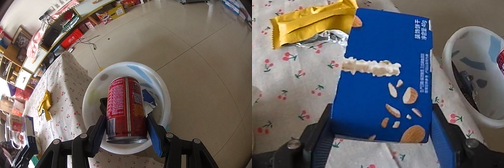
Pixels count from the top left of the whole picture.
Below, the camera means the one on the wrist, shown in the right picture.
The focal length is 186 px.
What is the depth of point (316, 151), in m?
0.071
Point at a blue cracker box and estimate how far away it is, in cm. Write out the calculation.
Pixel: (387, 77)
Opposite edges: (341, 72), (431, 80)
Size in the image = √((431 - 341)² + (80 - 72)²) = 90 px
Real size ≈ 5.6 cm
Depth = focal length · real size / size in the image = 186 · 5.6 / 90 = 11.6 cm
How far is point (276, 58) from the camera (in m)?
0.198
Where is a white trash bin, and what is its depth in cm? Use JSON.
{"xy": [453, 47], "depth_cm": 28.5}
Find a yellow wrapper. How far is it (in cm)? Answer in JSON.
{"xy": [311, 23], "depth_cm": 20.9}
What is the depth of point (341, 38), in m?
0.220
